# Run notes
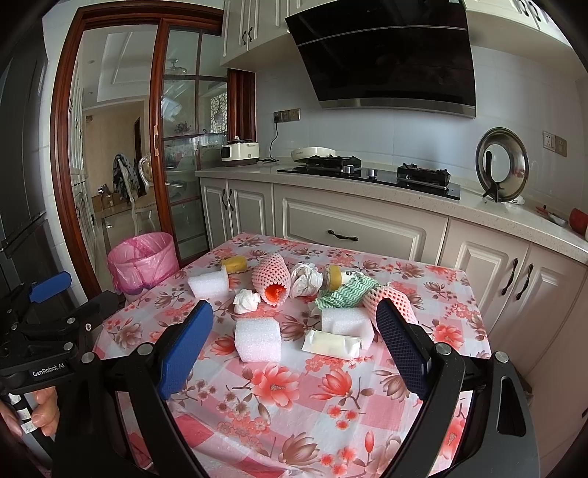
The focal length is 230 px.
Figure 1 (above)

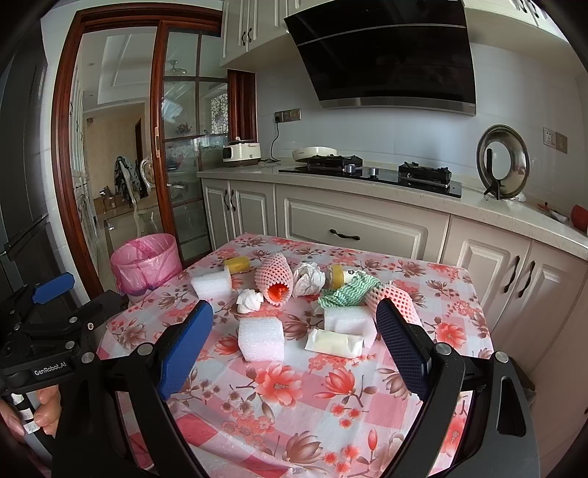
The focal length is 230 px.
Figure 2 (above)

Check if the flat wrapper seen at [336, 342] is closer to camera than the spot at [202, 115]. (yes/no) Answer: Yes
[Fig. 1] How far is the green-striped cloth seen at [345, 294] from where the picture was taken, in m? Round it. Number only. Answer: 0.38
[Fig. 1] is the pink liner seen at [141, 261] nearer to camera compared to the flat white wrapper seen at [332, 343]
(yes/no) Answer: No
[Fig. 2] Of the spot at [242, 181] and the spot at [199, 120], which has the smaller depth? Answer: spot at [242, 181]
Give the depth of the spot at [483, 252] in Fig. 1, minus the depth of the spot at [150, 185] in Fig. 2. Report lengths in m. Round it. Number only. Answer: -2.55
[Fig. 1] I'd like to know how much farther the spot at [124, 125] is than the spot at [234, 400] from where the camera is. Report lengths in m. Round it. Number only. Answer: 3.54
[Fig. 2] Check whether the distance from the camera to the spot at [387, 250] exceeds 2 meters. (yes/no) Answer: No
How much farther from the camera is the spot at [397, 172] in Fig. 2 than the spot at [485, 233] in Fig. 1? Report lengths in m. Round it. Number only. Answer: 0.46
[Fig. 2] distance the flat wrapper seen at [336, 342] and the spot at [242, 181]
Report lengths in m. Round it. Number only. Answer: 1.01
